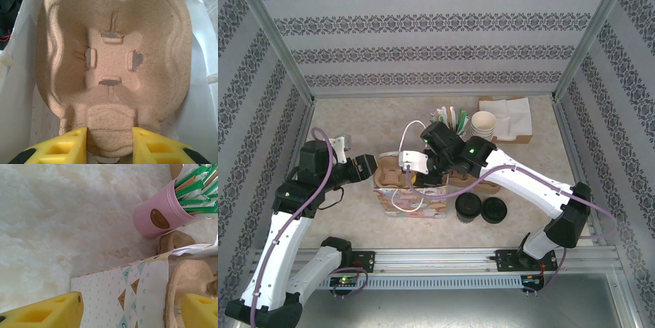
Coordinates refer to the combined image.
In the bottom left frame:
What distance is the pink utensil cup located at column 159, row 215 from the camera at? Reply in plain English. Depth: 38.2 cm.
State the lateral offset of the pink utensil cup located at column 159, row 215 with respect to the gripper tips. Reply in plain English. Probably 6.2 cm right.
